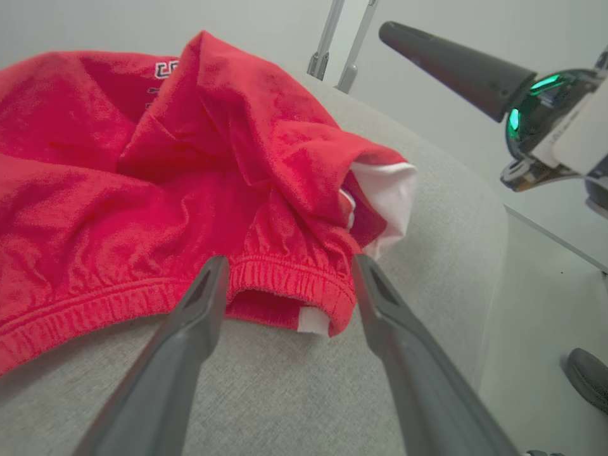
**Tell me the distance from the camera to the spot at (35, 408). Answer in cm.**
It's about 12.2 cm away.

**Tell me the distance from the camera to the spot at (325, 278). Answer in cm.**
It's about 13.3 cm away.

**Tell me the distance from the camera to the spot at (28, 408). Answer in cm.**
It's about 12.1 cm away.

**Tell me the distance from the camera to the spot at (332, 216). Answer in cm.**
It's about 13.5 cm away.

